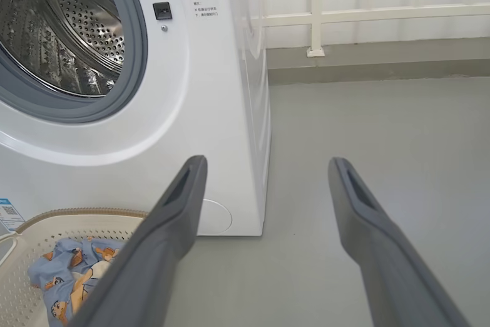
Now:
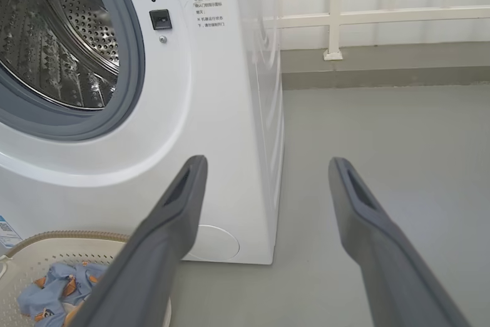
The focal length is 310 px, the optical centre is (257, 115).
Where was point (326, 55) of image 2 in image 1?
[309, 52]
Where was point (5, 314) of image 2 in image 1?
[16, 286]
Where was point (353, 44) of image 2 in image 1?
[335, 42]
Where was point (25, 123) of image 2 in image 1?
[35, 107]
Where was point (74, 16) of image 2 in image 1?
[71, 14]
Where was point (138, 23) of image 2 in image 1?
[142, 14]
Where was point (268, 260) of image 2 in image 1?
[258, 232]
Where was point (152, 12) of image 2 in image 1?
[155, 4]
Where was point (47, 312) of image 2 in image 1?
[57, 279]
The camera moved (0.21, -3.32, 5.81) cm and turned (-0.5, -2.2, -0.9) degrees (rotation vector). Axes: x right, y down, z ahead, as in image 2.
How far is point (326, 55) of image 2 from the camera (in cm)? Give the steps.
Same point in image 1: (309, 52)
Lens distortion: small
Without the rotation = (309, 52) rotated by (0.5, 2.2, 0.9) degrees = (322, 50)
Disparity in y = 50 − 55 = -5 px, too small to triangulate
Depth ≈ 113.4 cm
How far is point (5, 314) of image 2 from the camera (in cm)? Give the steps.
Same point in image 1: (16, 286)
Lens distortion: too large to triangulate
Depth ≈ 45.5 cm
